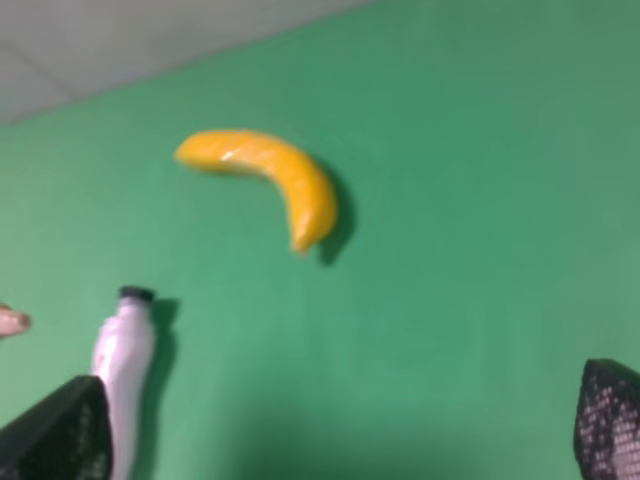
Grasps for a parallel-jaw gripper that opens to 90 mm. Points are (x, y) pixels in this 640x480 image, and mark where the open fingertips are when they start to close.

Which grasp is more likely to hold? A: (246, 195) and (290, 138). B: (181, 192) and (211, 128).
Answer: A

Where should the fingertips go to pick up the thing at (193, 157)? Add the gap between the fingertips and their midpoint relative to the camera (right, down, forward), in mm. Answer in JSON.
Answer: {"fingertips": [[246, 191], [289, 141]], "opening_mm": 53, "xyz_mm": [-40, -63, 483]}

